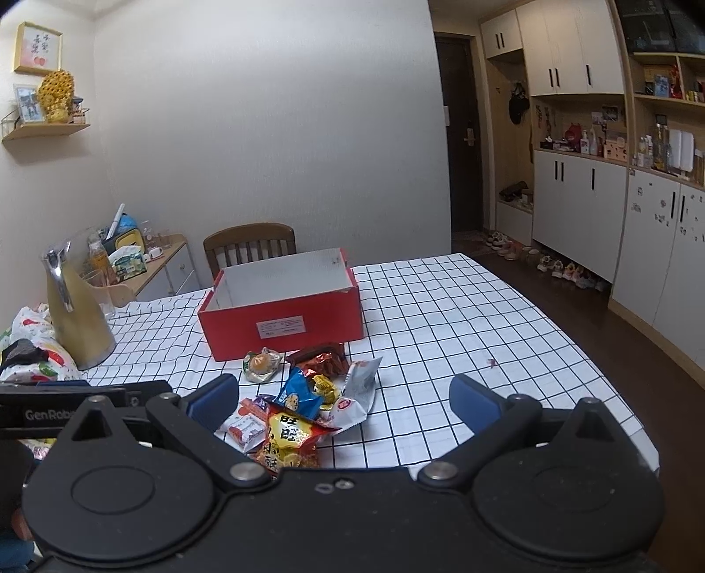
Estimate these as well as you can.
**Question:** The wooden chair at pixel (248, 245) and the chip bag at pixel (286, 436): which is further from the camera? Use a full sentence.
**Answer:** Given the wooden chair at pixel (248, 245) and the chip bag at pixel (286, 436), the farther one from the lens is the wooden chair.

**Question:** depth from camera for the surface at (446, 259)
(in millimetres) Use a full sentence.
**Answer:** The surface at (446, 259) has a depth from the camera of 861 mm.

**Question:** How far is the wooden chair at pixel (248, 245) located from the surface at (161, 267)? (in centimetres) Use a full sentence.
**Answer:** The straight-line distance between the wooden chair at pixel (248, 245) and the surface at (161, 267) is 45 cm.

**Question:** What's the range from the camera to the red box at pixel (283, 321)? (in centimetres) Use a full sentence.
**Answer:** Measured from the camera, the red box at pixel (283, 321) is 54 cm away.

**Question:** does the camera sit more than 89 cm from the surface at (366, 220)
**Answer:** Yes

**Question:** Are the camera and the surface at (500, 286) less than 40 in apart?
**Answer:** Yes

